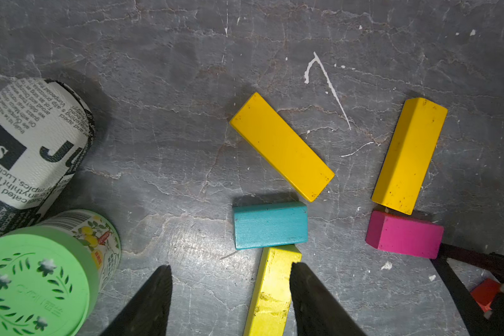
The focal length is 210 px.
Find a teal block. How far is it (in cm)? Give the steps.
Position in the image: (267, 224)
Edge pixels: (234, 228), (307, 221)
Apparent size = √((307 − 234)² + (228 − 221)²) = 73 px
True size ≈ 6.0 cm
Depth = focal length × true size ÷ apparent size = 210 × 6.0 ÷ 73 = 17.3 cm
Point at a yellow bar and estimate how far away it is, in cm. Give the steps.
Position in the image: (258, 124)
Edge pixels: (242, 107), (324, 188)
Apparent size = √((324 − 242)² + (188 − 107)²) = 115 px
True size ≈ 9.1 cm
Depth = focal length × true size ÷ apparent size = 210 × 9.1 ÷ 115 = 16.6 cm
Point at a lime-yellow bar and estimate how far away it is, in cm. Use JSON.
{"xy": [271, 299], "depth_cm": 17.7}
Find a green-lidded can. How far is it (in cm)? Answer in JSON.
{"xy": [31, 282], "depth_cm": 11.9}
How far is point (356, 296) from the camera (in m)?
0.198
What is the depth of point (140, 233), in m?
0.174
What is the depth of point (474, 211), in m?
0.208
